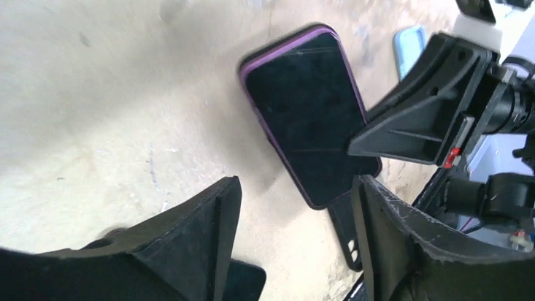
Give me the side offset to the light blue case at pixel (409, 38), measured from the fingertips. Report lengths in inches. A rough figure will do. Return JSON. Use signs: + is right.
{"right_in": 6}
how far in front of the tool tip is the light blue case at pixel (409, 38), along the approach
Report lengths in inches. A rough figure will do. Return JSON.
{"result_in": 13}
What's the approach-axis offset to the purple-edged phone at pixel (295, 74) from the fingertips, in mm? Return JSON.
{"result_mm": 85}
